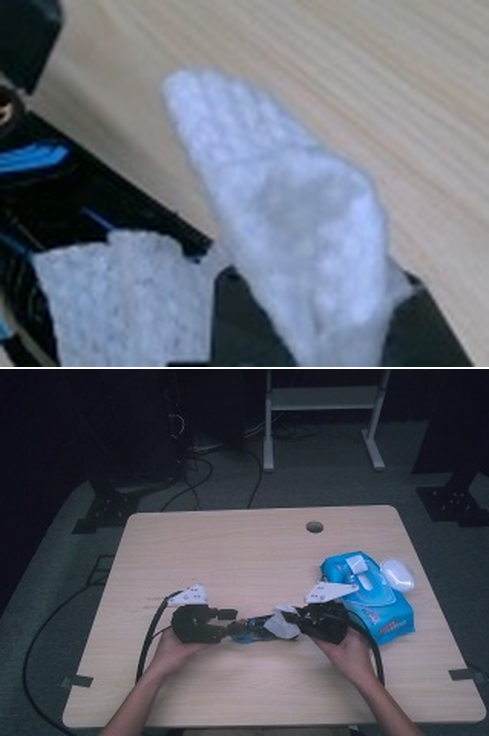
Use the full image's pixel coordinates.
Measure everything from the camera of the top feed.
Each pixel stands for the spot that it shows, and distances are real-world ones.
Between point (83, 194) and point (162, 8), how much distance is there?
6.76 inches

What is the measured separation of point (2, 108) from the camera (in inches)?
6.18

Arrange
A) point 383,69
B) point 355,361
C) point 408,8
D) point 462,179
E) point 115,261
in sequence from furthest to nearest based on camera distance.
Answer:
point 408,8 > point 383,69 > point 462,179 > point 115,261 > point 355,361

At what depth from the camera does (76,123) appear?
25.2 cm

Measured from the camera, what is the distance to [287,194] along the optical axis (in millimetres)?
101

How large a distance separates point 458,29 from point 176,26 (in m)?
0.10

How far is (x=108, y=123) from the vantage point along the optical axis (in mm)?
251

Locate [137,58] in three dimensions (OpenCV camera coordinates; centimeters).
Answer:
(-3.7, -4.2, 27.4)

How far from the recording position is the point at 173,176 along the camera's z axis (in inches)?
9.17

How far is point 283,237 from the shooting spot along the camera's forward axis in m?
0.10

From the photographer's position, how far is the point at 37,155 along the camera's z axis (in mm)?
148

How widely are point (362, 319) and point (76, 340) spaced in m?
0.04

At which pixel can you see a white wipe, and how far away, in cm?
(291, 240), 9.9 cm

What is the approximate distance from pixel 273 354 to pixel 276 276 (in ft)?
0.06

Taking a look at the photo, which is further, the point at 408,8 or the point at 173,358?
the point at 408,8

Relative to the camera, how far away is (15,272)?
0.13m

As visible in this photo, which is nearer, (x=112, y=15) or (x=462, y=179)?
(x=462, y=179)

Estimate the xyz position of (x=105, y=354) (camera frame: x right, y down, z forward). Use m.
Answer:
(-0.020, 0.025, 0.110)
